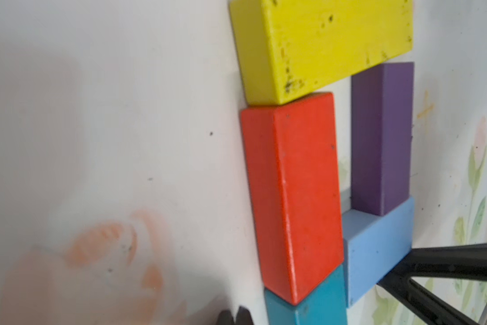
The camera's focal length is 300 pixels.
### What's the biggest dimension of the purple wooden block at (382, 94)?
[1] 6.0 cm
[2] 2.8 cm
[1] 6.0 cm

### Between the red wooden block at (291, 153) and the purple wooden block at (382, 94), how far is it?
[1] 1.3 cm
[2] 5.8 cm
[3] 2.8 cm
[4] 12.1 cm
[2] 5.8 cm

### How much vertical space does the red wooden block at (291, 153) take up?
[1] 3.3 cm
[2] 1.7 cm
[2] 1.7 cm

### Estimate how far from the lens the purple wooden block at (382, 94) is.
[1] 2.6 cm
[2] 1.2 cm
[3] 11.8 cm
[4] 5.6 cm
[3] 11.8 cm

